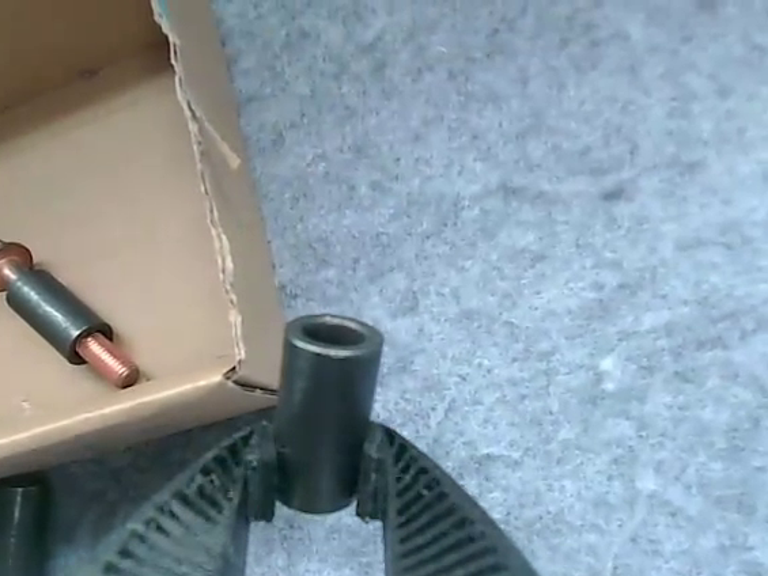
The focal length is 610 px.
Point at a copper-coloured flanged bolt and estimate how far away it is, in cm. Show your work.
Position in the image: (53, 311)
Opposite edges: (40, 334), (72, 295)
Size in pixels = sqrt((72 - 40)**2 + (334 - 295)**2) = 50 px
True size ~ 1.7 cm
Distance = focal length * true size / size in pixels = 610 * 1.7 / 50 = 20.7 cm
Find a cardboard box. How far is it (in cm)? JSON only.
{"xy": [71, 132], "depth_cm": 23.9}
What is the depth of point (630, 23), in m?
0.193
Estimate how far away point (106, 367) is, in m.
0.203
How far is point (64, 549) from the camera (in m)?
0.209
